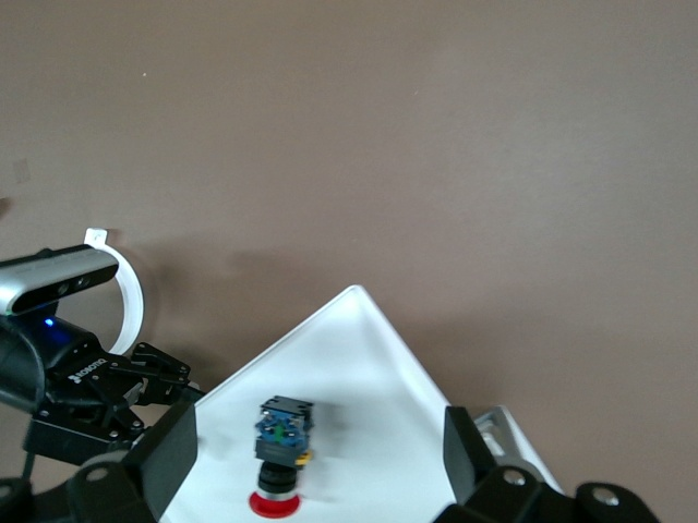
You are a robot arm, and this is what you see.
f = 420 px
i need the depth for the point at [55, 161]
The depth is 21.1 inches.
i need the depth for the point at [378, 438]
The depth is 12.3 inches.
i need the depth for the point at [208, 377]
The depth is 19.8 inches.
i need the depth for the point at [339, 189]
The depth is 18.1 inches.
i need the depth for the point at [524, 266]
The depth is 16.7 inches.
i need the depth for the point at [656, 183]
The depth is 15.5 inches.
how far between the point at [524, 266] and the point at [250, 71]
Around 14.4 inches, point to point.
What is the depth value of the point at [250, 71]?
18.7 inches or so.
